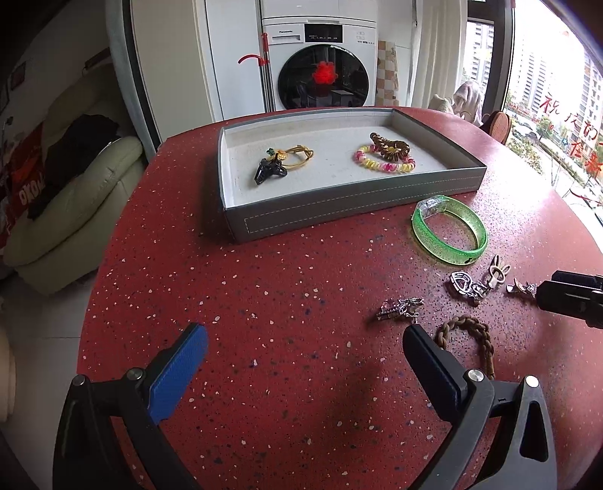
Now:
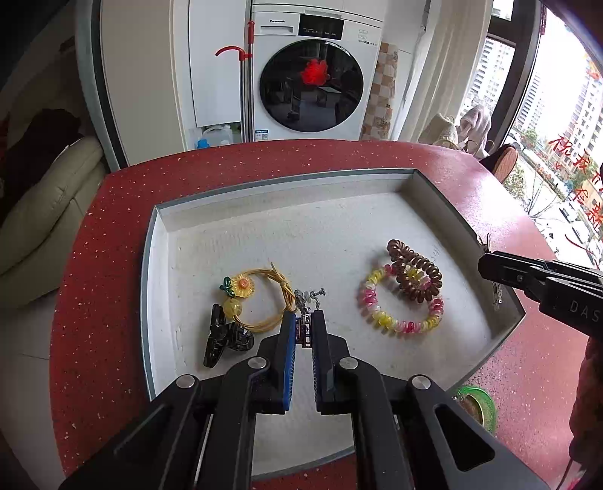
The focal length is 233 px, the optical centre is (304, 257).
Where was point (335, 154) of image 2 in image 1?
hidden
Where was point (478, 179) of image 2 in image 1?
[460, 127]
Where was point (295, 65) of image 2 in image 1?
[307, 70]
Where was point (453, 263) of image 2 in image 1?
[429, 155]
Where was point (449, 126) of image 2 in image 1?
[443, 102]
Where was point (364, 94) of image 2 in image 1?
[370, 89]
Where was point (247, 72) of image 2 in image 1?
[266, 76]
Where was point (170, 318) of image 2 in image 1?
[231, 175]
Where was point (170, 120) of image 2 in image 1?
[204, 118]
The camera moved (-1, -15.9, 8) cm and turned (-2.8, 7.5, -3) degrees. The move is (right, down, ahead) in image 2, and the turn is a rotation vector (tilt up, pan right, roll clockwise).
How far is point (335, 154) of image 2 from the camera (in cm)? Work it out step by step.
Match in image 1: hidden, so can't triangulate
Estimated depth ≈ 31.4 cm
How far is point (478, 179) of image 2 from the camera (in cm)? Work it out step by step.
Match in image 1: (460, 127)
Lens distortion: too large to triangulate
Estimated depth ≈ 34.6 cm
